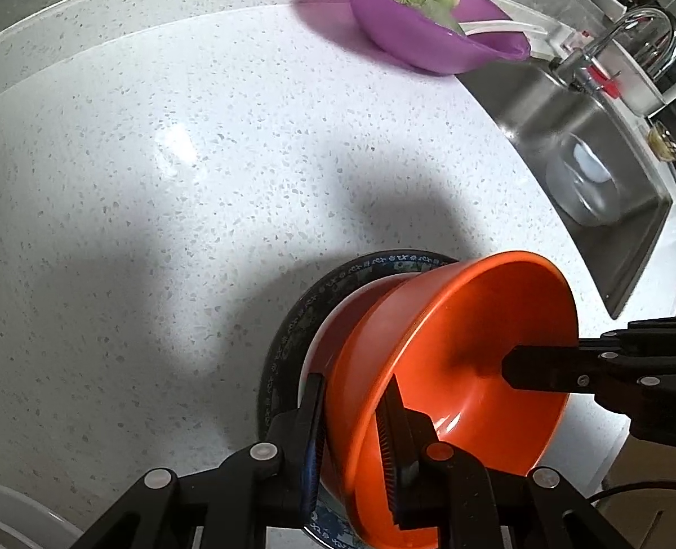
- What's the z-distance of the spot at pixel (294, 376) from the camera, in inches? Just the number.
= 5
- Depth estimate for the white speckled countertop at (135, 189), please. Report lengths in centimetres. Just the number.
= 19
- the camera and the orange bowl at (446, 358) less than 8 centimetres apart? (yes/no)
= no
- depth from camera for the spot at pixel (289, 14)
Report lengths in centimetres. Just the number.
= 31
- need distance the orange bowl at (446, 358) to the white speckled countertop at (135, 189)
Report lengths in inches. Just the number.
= 8
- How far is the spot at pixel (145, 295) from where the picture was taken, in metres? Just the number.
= 0.17
